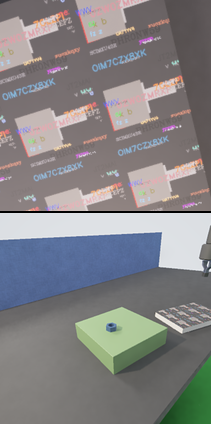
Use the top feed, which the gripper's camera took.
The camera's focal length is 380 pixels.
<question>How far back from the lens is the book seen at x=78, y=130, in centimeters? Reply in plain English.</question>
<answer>The distance from the camera to the book seen at x=78, y=130 is 25.8 cm.</answer>
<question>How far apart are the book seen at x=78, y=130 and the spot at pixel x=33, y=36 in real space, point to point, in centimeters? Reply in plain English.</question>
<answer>Straight-line distance, the book seen at x=78, y=130 to the spot at pixel x=33, y=36: 6.9 cm.</answer>
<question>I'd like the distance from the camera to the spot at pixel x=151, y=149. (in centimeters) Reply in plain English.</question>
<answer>The distance from the camera to the spot at pixel x=151, y=149 is 26.7 cm.</answer>
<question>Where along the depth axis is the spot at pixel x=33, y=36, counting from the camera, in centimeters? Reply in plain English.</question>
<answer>The camera is separated from the spot at pixel x=33, y=36 by 23.9 cm.</answer>
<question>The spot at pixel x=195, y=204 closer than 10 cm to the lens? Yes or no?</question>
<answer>no</answer>
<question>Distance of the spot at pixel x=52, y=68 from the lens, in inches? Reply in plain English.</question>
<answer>The estimated depth of the spot at pixel x=52, y=68 from the camera is 9.7 in.</answer>
